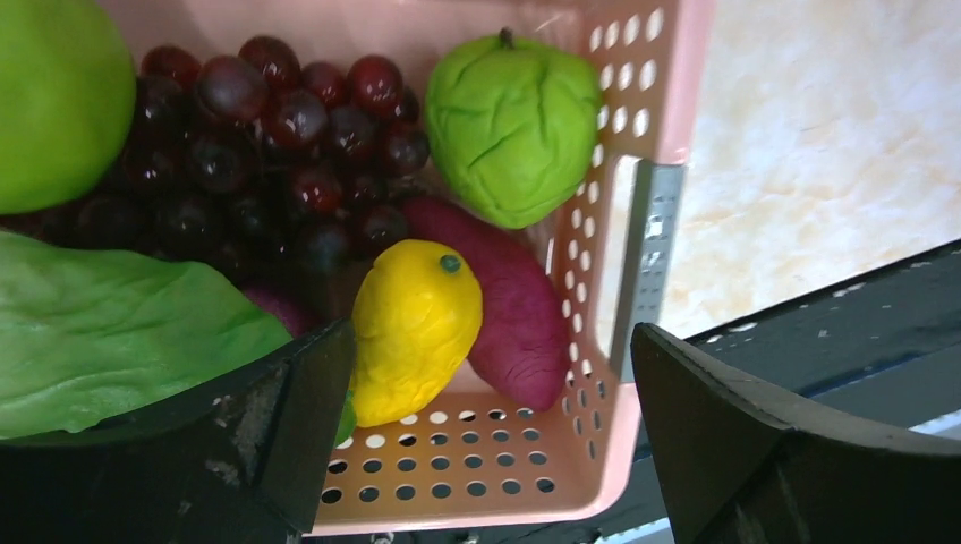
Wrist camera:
A curtain is raised over the photo from its bottom edge. Which of the green apple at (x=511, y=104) or the sweet potato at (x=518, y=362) gets covered first?
Answer: the sweet potato
With pixel rows counted downward from the top edge, which has the smaller row number, the sweet potato or the green apple?
Answer: the green apple
